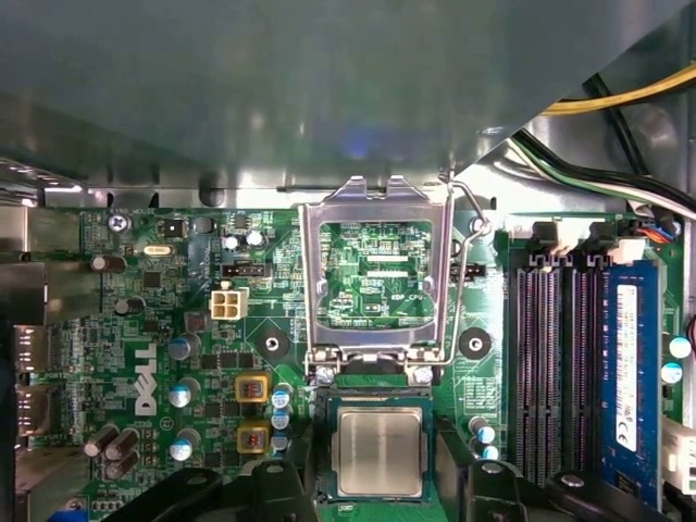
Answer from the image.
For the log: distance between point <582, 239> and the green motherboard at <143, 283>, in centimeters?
15.7
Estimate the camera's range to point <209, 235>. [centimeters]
15.7
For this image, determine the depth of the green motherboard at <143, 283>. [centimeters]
15.7
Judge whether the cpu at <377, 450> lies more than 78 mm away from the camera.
Yes.
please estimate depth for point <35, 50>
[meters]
0.059
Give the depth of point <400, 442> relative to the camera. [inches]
5.9
